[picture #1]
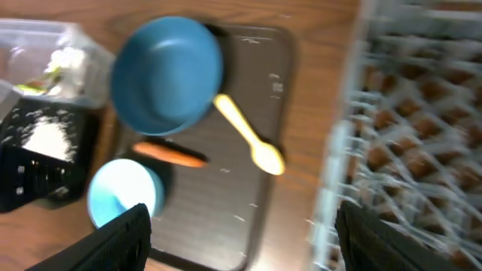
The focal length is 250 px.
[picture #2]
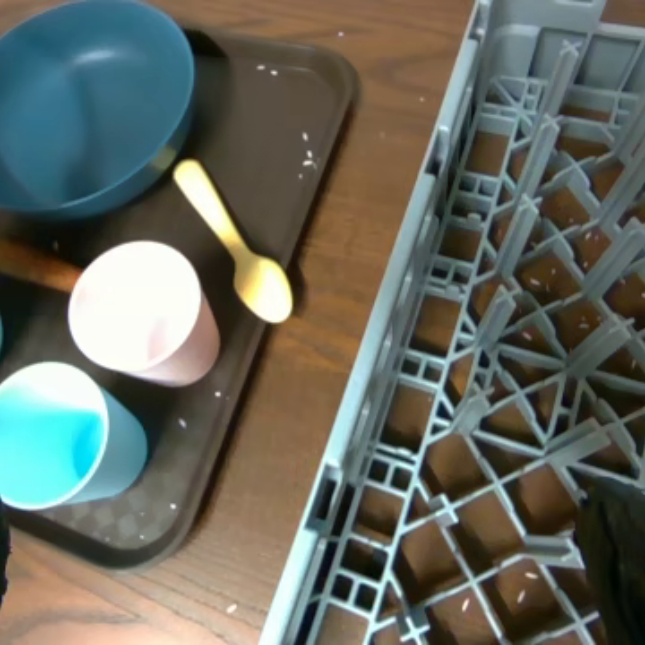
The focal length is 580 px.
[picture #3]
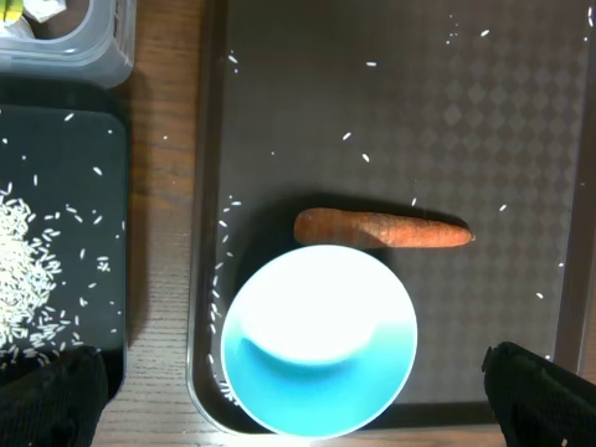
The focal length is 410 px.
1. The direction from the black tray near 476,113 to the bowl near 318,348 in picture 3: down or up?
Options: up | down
down
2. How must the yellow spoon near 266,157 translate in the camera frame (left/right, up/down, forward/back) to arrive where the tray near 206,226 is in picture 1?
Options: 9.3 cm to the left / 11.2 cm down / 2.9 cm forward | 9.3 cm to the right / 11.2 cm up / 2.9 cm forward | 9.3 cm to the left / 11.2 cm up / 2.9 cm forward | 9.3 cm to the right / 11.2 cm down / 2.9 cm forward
9.3 cm to the left / 11.2 cm down / 2.9 cm forward
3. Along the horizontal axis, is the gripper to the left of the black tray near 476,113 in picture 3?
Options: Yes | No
Yes
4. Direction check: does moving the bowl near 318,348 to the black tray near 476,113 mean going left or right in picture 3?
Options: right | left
right
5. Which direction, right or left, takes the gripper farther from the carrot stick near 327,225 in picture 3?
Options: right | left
left
